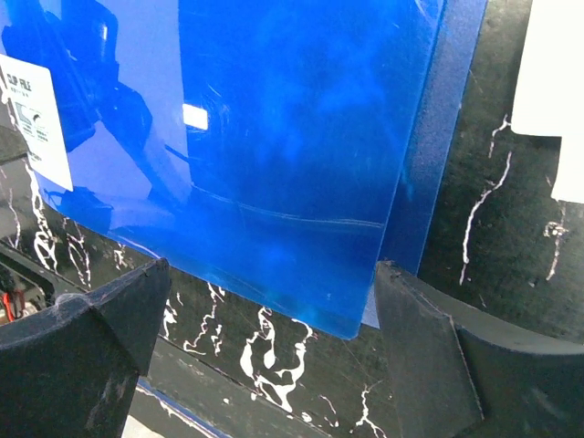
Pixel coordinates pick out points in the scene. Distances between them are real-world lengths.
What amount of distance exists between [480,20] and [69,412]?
0.494ft

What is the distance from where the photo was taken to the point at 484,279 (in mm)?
151

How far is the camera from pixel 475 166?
0.138 metres

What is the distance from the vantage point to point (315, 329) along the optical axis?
0.204 metres

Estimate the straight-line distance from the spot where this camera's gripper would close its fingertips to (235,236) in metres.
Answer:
0.059

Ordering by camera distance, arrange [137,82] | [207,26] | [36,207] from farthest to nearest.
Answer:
[36,207], [137,82], [207,26]

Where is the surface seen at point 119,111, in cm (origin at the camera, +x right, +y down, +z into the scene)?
(-9.2, -5.7, 21.0)

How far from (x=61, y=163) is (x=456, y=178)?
0.225 metres

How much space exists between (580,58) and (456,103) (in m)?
0.035

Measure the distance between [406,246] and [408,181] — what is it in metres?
0.028

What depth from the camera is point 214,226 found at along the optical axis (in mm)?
208

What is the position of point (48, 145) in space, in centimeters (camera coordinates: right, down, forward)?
(-14.4, -4.3, 23.2)

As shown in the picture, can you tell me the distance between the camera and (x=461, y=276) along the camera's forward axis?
15.5 centimetres

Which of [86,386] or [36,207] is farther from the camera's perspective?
[36,207]

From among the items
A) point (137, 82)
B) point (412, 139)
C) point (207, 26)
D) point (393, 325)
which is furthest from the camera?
point (137, 82)

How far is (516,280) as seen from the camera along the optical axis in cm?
14.5

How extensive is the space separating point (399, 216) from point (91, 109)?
17.8 centimetres

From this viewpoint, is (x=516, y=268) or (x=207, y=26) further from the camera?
(x=207, y=26)

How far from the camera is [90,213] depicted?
0.260 m

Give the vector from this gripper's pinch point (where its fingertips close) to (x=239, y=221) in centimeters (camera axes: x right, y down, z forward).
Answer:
(-1.7, -1.8, 4.9)

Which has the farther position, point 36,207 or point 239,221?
point 36,207

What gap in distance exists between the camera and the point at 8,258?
0.359 metres

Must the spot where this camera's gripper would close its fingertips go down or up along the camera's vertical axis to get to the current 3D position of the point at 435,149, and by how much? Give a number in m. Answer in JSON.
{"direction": "up", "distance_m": 0.044}

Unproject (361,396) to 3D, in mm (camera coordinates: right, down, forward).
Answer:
(37, 93, 206)

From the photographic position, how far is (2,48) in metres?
0.240

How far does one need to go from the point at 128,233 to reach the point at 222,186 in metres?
0.091

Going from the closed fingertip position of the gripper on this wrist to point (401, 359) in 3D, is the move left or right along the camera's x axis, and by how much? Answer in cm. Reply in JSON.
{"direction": "right", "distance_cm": 4.1}
